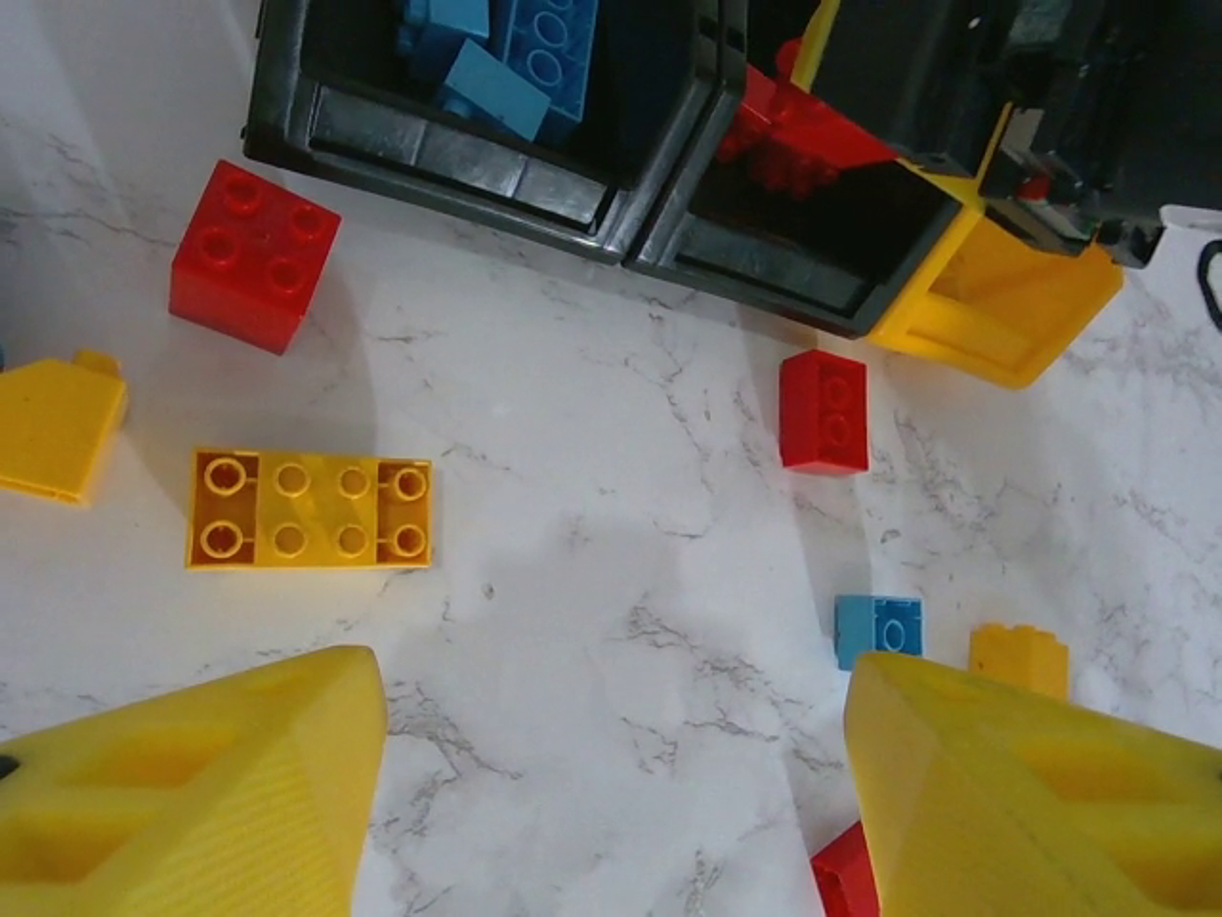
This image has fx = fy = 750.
The physical width of the loose red brick comes out to 3.8 centimeters.
Seen from the camera, the marbled table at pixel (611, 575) lies at a depth of 27.1 centimeters.
The depth of the yellow lego is 20.3 centimeters.
Lengthwise, the yellow lego comes in at around 6.3 centimeters.
Between the loose red brick and the bins, the one that lies farther from the camera is the loose red brick.
A gripper closing on the yellow lego needs an opening of about 3.1 centimeters.
